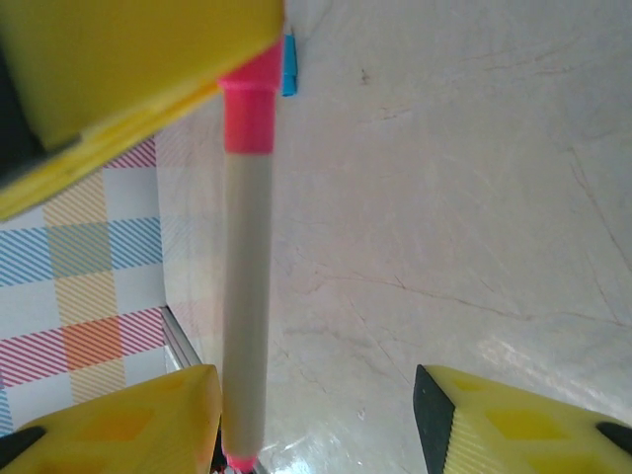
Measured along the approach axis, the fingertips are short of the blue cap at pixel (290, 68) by 7 inches.
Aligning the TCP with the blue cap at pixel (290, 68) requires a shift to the left.
